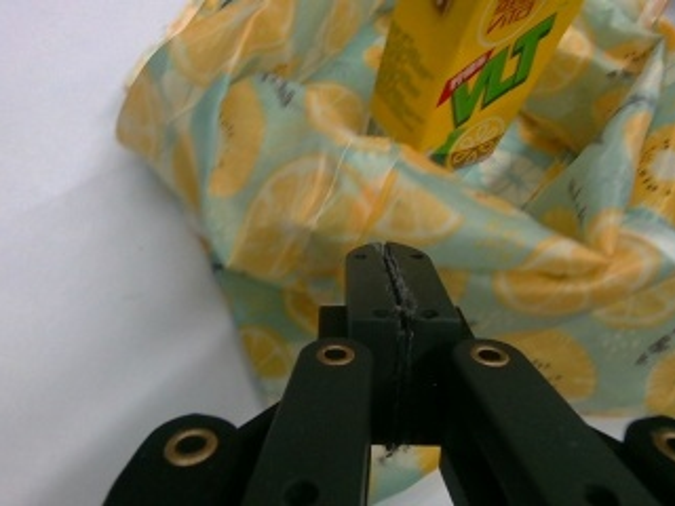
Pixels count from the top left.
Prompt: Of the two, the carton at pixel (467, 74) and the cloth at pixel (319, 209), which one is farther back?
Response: carton

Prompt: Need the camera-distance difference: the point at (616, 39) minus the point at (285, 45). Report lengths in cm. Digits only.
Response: 6.1

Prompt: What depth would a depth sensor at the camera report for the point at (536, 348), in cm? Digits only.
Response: 15.4

